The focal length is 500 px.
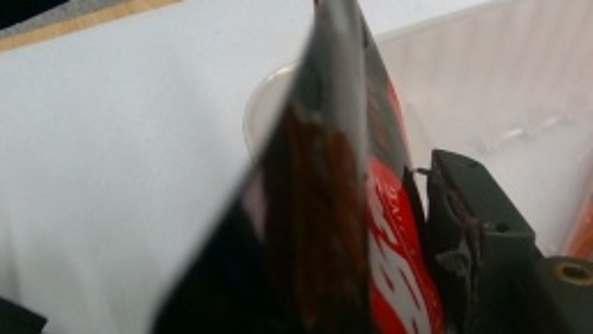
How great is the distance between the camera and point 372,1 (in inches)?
12.72

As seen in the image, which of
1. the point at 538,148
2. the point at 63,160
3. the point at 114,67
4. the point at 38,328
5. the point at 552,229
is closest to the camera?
the point at 38,328

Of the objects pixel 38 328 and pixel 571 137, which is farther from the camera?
pixel 571 137

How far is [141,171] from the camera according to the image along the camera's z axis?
0.887 ft

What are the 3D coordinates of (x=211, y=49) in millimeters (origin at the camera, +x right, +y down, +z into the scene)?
(-51, -72, 312)

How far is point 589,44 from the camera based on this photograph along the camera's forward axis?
0.22 m

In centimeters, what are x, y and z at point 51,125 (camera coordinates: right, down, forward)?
(-13.6, -2.3, 29.3)

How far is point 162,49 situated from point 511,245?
28.1 centimetres

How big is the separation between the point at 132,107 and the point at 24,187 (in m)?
0.07

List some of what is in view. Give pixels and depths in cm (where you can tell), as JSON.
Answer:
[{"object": "bin", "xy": [591, 38], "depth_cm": 21.6}, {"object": "pouch", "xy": [340, 190]}]

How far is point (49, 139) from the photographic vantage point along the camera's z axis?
28.8cm

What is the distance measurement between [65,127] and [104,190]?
0.05 metres

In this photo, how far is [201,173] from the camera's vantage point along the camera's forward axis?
0.871ft

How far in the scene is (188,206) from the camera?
10.09 inches

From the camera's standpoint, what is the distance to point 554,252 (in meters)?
0.22

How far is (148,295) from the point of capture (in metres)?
0.23

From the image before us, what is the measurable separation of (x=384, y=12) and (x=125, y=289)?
0.22 m

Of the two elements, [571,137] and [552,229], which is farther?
[571,137]
